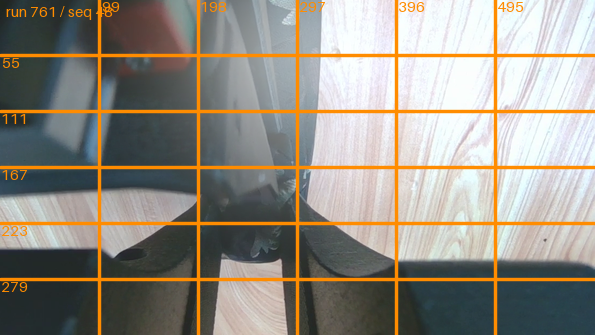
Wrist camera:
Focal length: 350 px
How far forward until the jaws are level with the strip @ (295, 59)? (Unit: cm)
approx. 1.9 cm
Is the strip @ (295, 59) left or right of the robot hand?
right
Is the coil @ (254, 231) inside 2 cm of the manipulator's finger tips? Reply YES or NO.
NO
